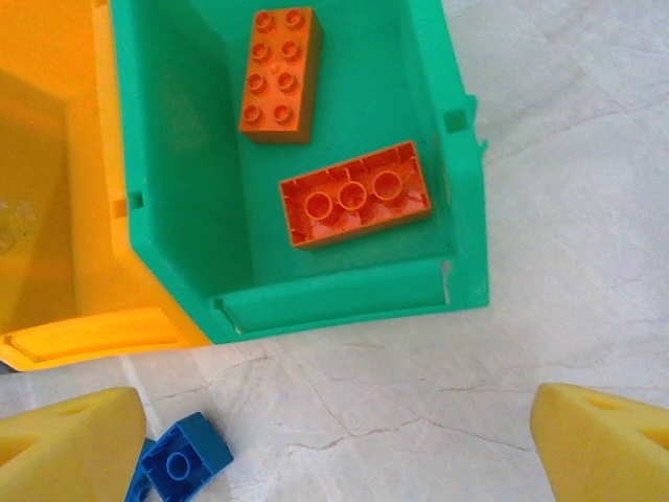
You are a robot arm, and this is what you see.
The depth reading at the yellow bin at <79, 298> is 247 mm.
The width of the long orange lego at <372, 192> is 33 mm.
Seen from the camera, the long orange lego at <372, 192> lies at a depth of 186 mm.
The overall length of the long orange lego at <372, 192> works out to 64 mm.
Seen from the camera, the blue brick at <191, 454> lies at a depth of 200 mm.
